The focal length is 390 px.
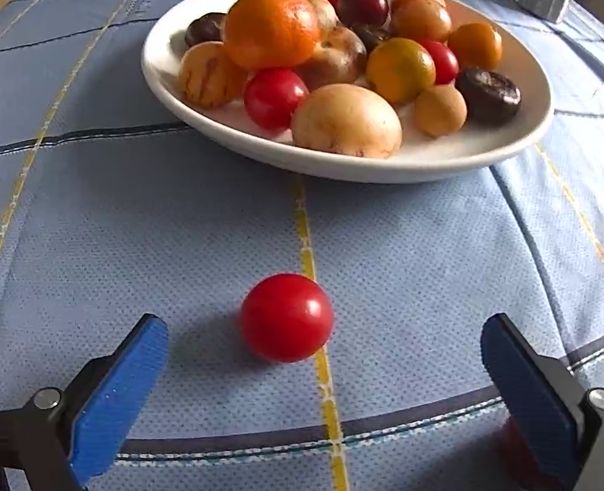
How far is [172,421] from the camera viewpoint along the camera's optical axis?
119 millimetres

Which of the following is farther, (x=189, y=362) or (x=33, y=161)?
(x=33, y=161)

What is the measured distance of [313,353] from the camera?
0.404 ft

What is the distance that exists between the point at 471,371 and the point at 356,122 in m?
0.106

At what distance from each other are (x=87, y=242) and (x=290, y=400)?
0.112 meters

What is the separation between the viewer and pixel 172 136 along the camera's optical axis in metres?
0.196

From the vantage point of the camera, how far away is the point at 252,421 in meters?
0.121

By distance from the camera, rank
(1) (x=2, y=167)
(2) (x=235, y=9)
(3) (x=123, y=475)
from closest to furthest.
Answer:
(3) (x=123, y=475), (2) (x=235, y=9), (1) (x=2, y=167)

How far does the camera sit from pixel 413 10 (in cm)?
20.7

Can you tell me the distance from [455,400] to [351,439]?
4.0cm

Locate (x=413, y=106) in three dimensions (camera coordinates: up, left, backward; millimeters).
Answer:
(78, -63, -202)

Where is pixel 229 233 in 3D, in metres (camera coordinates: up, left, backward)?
(0.005, 0.031, -0.163)

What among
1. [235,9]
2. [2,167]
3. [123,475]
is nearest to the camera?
[123,475]

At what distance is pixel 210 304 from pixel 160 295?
0.021 meters

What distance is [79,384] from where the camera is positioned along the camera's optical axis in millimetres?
77

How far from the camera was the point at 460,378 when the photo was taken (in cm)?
13.0

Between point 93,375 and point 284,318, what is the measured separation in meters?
0.058

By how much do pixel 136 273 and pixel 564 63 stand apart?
0.408 m

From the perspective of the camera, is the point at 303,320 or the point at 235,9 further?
the point at 235,9

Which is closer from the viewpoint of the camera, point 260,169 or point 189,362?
point 189,362

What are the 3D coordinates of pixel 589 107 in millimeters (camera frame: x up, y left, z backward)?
(112, -243, -243)

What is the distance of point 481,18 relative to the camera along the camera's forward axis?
24.3 cm

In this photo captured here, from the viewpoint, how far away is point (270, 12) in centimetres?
14.3
